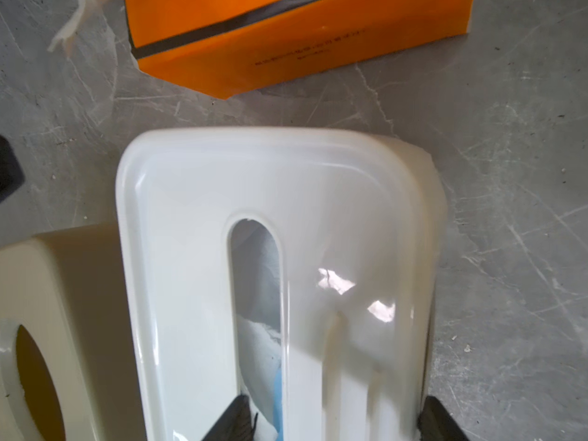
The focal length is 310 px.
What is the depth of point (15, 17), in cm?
28.7
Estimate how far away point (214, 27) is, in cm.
14.4
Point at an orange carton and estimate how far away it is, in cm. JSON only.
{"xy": [241, 22], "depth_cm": 14.0}
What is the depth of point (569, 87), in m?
0.16
